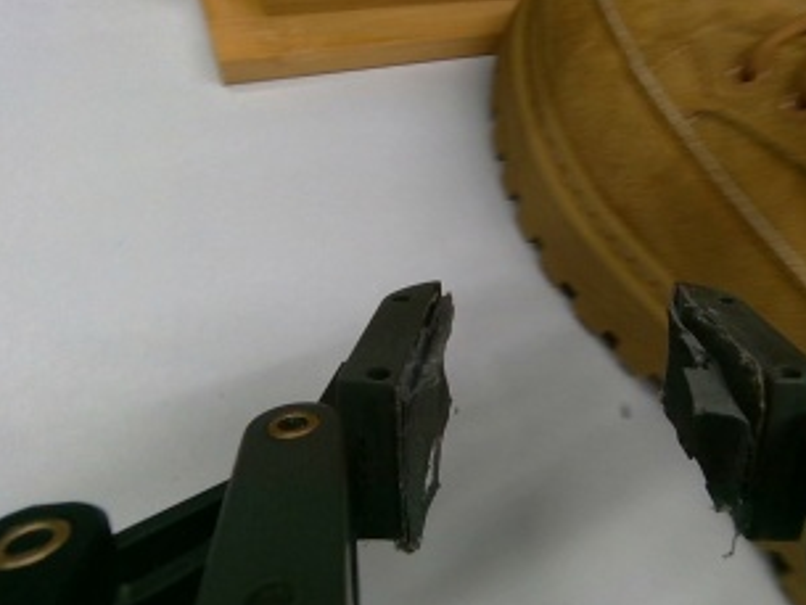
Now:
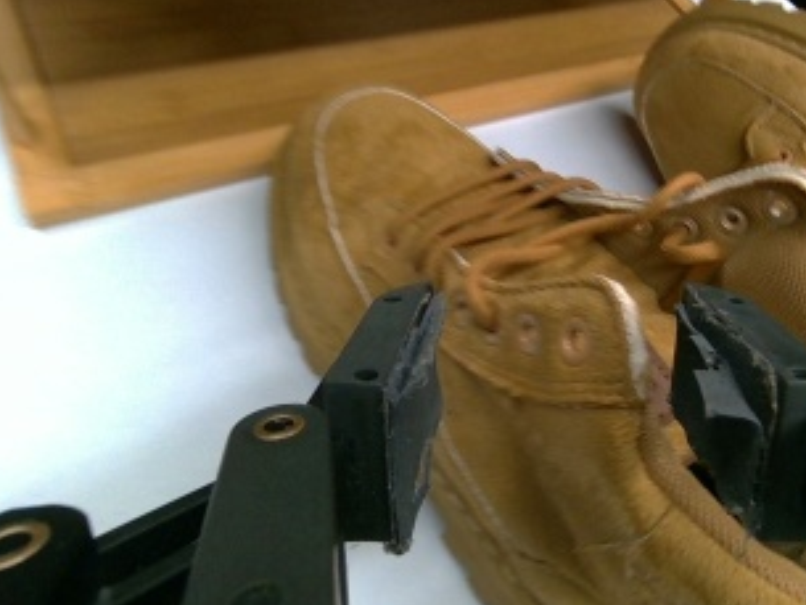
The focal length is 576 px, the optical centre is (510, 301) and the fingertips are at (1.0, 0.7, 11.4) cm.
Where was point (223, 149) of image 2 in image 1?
[438, 16]
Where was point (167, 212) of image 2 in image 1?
[373, 81]
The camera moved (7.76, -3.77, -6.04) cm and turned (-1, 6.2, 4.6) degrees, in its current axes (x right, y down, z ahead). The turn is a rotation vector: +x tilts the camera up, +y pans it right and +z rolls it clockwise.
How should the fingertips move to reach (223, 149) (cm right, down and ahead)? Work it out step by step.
In image 1: (438, 16)
Lens distortion: small
Corrected for the turn = (438, 16) rotated by (1, -6.2, -4.6) degrees = (349, 6)
Disparity in y = 6 − 149 = -143 px
Pixels from centre = 6 − 301 = -295 px
Depth = (focal length × move down − pixels from centre × move ahead) / disparity = (576 × (-3.77) − (-295) × (-6.04)) / (-143) = (-2171.52 − 1781.8) / (-143) = -3953.32 / (-143) = 27.6 cm
Right of the camera ≈ -13.9 cm
Down from the camera ≈ -7.4 cm
Offset = (right, down, depth) − fingertips = (-13.9, -7.4, 27.6) − (1.0, 0.7, 11.4) = (-14.9, -8.1, 16.2) cm
Between the fingers? no
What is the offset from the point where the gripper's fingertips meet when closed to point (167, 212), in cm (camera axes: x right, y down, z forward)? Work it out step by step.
In image 1: (373, 81)
Lens distortion: small
Corrected for the turn = (373, 81) rotated by (1, -6.2, -4.6) degrees = (285, 76)
Disparity in y = 76 − 212 = -136 px
Pixels from centre = 76 − 301 = -225 px
Depth = (focal length × move down − pixels from centre × move ahead) / disparity = (576 × (-3.77) − (-225) × (-6.04)) / (-136) = (-2171.52 − 1359) / (-136) = -3530.52 / (-136) = 26.0 cm
Right of the camera = (x − centre x) × depth / focal length = (167 − 510) × 26.0 / 576 = -15.5 cm
Down from the camera = (y − centre y) × depth / focal length = (212 − 301) × 26.0 / 576 = -4.0 cm
Offset = (right, down, depth) − fingertips = (-15.5, -4.0, 26.0) − (1.0, 0.7, 11.4) = (-16.5, -4.7, 14.6) cm
Between the fingers? no
